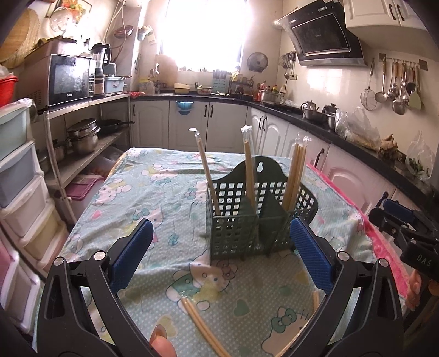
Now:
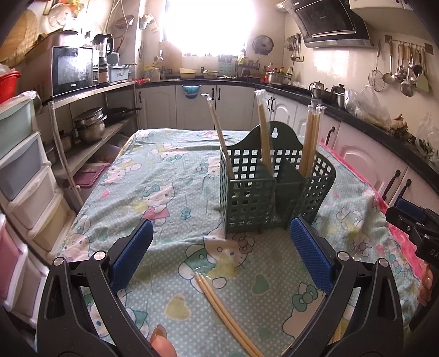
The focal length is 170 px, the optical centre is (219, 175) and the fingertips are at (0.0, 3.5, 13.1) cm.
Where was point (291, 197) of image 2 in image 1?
[273, 229]
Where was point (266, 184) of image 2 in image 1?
[248, 219]
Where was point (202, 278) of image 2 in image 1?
[188, 301]
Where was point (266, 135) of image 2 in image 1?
[251, 170]
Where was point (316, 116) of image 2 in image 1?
[303, 148]
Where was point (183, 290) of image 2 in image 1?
[170, 311]
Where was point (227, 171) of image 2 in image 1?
[212, 204]
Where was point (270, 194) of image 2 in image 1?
[252, 228]
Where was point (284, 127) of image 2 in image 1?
[270, 161]
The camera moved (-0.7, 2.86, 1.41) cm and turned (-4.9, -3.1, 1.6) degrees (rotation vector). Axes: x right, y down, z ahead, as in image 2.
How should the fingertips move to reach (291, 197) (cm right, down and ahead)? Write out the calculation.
Match in image 1: (273, 229)
Lens distortion: too large to triangulate
Depth: about 23.5 cm
Right of the camera: about 10.8 cm
Down from the camera: about 3.3 cm
Offset = (right, down, depth) - fingertips = (10.8, 3.3, 23.5) - (0.0, 3.5, 13.1) = (10.8, -0.2, 10.4) cm
Between the fingers? no
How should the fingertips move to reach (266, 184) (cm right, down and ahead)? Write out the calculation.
Match in image 1: (248, 219)
Lens distortion: too large to triangulate
Depth: about 21.1 cm
Right of the camera: about 6.0 cm
Down from the camera: about 1.2 cm
Offset = (right, down, depth) - fingertips = (6.0, 1.2, 21.1) - (0.0, 3.5, 13.1) = (6.0, -2.3, 8.0) cm
Between the fingers? no
